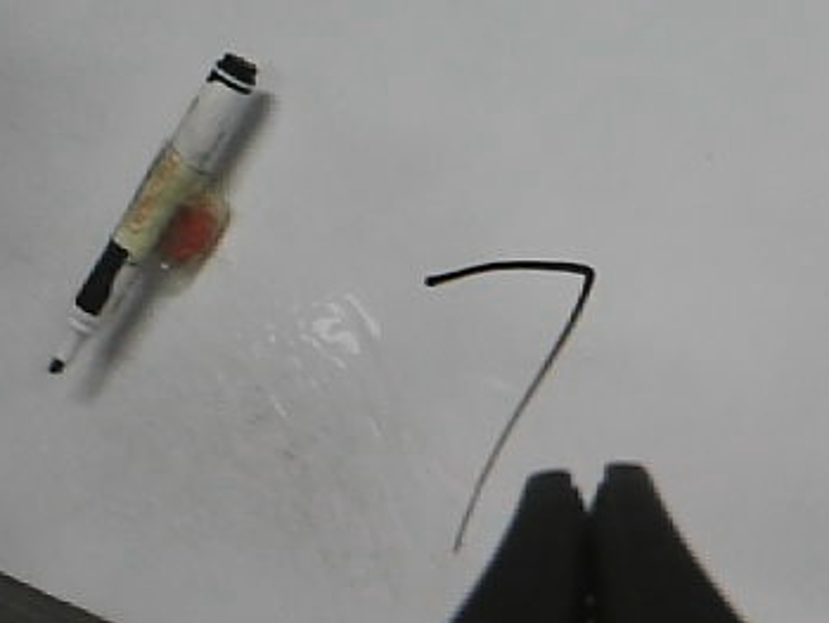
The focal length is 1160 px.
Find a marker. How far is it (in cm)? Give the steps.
Pixel: (185, 159)
Opposite edges: (52, 372), (249, 62)
Apparent size = √((249 - 52)² + (372 - 62)²) = 367 px
Actual size ≈ 13.9 cm
Distance from the camera = focal length · actual size / apparent size = 1160 · 13.9 / 367 = 43.9 cm
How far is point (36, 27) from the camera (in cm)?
49.4
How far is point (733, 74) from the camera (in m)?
0.359
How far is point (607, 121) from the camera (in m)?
0.376
